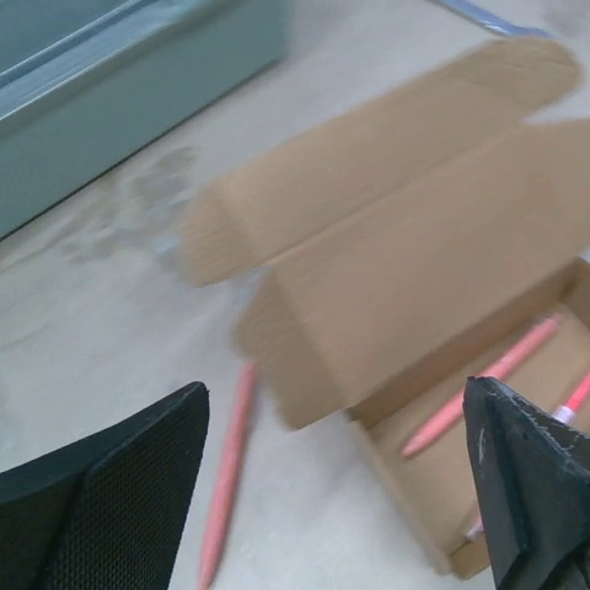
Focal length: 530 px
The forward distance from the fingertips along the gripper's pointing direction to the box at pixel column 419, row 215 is 150 mm.
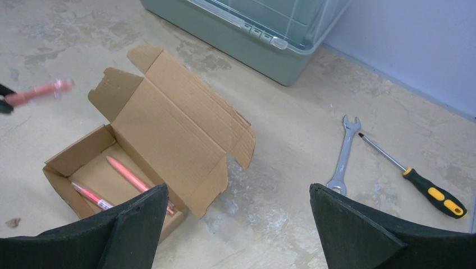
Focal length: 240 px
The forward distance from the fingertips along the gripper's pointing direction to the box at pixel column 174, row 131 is 152 mm.
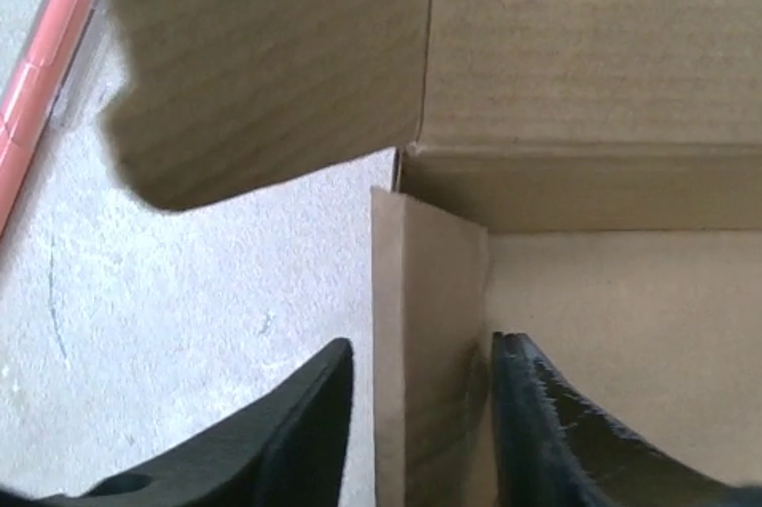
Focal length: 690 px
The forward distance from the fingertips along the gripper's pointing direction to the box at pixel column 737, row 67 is 8 mm.
